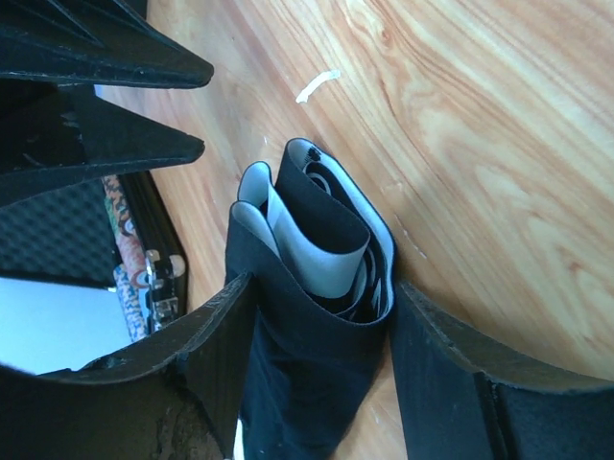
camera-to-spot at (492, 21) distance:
9.9 cm
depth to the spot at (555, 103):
9.0 cm
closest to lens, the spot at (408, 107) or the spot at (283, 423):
the spot at (408, 107)
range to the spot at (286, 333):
14.8 cm
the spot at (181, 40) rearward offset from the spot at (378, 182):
15.6 cm
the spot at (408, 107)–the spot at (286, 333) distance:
8.7 cm
